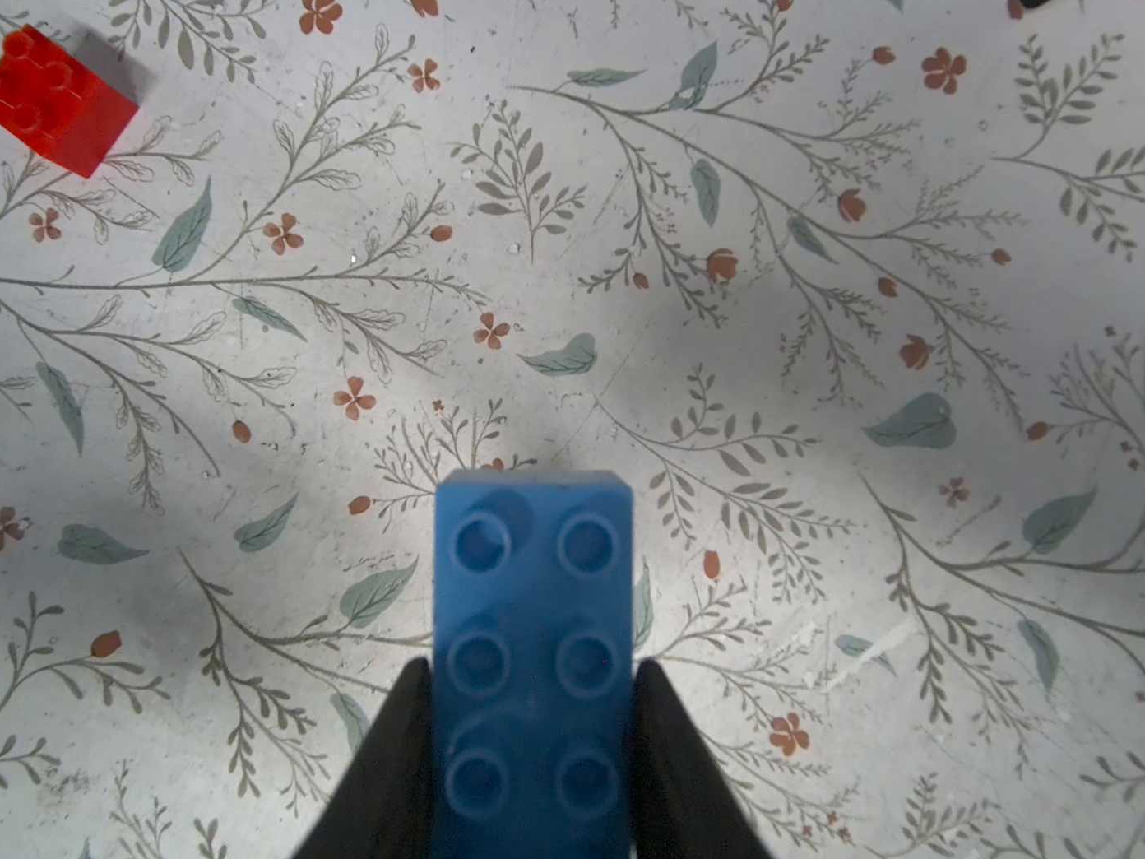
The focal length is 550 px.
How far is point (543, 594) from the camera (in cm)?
7.9
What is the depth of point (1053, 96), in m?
0.211
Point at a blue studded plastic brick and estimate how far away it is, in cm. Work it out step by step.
Position in the image: (533, 582)
Edges: (433, 674), (630, 676)
Size in pixels = √((630 - 433)² + (676 - 674)²) = 197 px
True size ≈ 2.8 cm
Distance = focal length · true size / size in pixels = 550 · 2.8 / 197 = 7.8 cm
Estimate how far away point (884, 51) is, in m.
0.210
